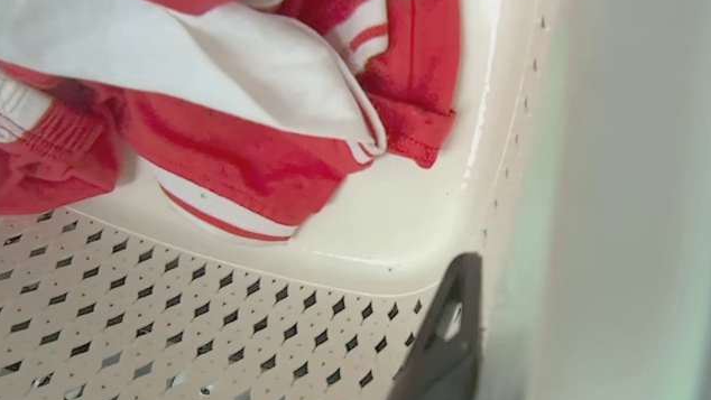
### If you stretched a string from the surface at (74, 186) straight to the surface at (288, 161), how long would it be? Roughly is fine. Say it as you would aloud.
eighty-one millimetres

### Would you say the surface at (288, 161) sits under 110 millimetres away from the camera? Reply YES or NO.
NO

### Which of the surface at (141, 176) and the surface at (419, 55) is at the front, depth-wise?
the surface at (419, 55)

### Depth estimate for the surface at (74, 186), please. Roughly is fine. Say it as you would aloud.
two hundred thirty-seven millimetres

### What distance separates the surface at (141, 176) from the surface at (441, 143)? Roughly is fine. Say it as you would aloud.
one hundred nineteen millimetres

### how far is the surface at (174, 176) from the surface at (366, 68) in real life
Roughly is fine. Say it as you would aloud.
eighty-two millimetres

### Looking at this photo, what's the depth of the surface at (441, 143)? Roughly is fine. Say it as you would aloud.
two hundred six millimetres

